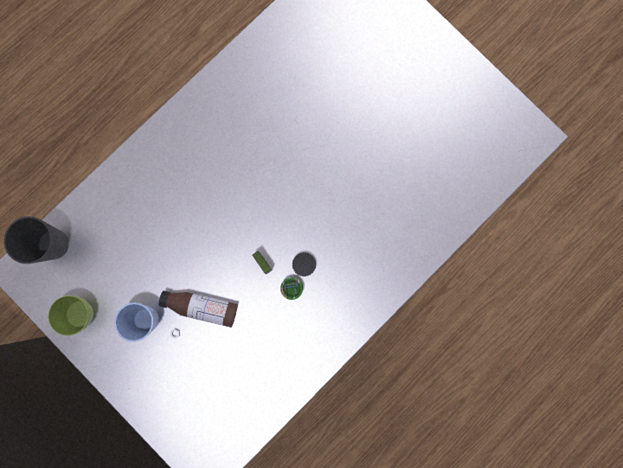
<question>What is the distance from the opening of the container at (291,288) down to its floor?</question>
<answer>2.1 centimetres.</answer>
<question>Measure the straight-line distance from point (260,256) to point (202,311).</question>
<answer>14.3 centimetres.</answer>
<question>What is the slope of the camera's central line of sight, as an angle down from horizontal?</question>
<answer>85°.</answer>
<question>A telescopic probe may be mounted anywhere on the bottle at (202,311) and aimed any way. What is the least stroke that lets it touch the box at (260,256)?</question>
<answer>7.6 centimetres.</answer>
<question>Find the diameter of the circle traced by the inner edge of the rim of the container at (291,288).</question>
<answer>3.3 centimetres.</answer>
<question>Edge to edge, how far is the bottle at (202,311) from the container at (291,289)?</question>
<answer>8.3 centimetres.</answer>
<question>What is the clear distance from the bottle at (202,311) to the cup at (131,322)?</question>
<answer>1.2 centimetres.</answer>
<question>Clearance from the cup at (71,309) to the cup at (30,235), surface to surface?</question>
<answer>7.1 centimetres.</answer>
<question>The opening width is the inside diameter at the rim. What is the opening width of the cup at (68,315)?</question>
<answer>6.8 centimetres.</answer>
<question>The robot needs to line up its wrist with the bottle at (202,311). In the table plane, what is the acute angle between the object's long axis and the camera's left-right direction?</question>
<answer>13°.</answer>
